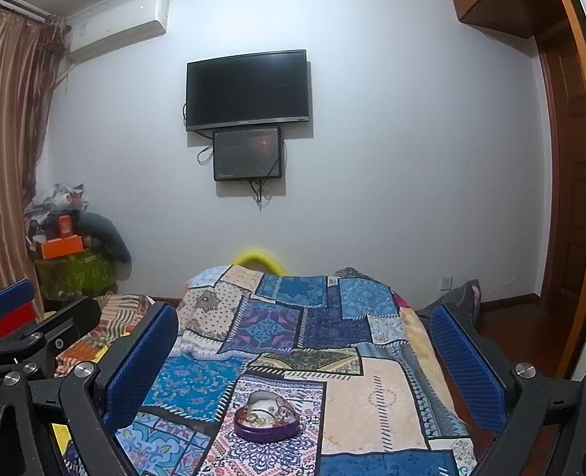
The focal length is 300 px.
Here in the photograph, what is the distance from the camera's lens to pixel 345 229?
68.84 inches

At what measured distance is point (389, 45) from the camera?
150.1 centimetres

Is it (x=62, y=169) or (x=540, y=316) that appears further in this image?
(x=62, y=169)

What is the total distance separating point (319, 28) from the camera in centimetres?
151.2

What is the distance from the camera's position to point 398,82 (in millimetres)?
1548

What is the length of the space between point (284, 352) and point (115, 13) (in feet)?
7.670

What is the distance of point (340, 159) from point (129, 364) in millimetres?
1695

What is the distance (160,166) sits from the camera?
174.6 centimetres

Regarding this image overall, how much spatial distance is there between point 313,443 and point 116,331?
102.5cm

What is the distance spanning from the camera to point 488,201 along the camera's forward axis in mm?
1648

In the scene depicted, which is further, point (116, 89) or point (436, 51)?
point (116, 89)

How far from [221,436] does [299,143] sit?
1.539m

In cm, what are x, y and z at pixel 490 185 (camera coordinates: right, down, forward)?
(127.9, -32.4, 162.7)

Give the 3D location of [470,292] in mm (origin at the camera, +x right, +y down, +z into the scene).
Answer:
(1048, 338, 1541)

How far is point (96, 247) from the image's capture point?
1.629 metres

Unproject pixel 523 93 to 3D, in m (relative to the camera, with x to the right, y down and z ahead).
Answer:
(1.621, -0.997, 1.463)

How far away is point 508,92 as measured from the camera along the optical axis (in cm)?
148.0

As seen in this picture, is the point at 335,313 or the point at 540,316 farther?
the point at 540,316

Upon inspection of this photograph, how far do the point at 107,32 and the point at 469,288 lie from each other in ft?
9.657

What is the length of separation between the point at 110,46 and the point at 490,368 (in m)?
2.506

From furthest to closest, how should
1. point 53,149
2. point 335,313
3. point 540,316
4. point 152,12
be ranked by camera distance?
point 53,149
point 540,316
point 152,12
point 335,313

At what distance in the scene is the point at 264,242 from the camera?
179.3cm

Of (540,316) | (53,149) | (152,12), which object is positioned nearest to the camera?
(152,12)
